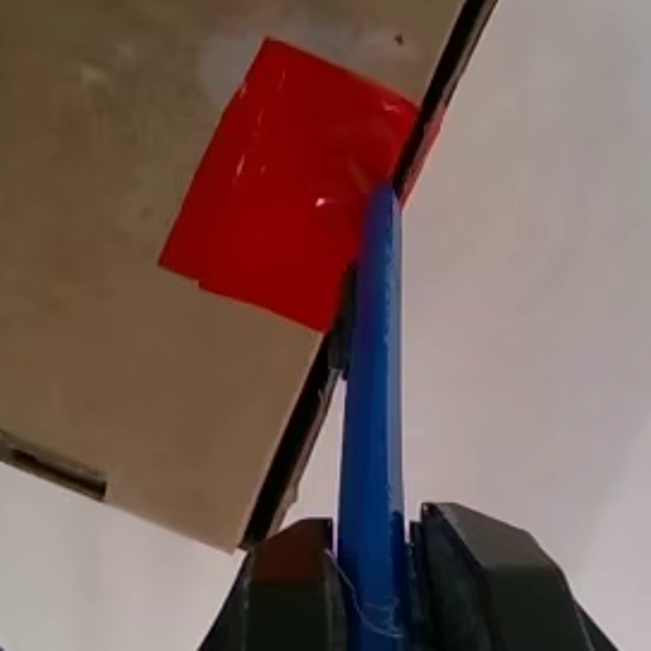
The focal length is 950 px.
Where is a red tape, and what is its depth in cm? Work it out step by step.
Pixel: (312, 132)
Endpoints: (241, 300), (337, 65)
Size in pixels = sqrt((337 - 241)^2 + (300 - 65)^2) = 254 px
Actual size ≈ 3.6 cm
Depth = focal length * actual size / size in pixels = 950 * 3.6 / 254 = 13.5 cm
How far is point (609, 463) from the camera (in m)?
0.23
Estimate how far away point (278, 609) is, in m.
0.07
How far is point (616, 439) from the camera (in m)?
0.23
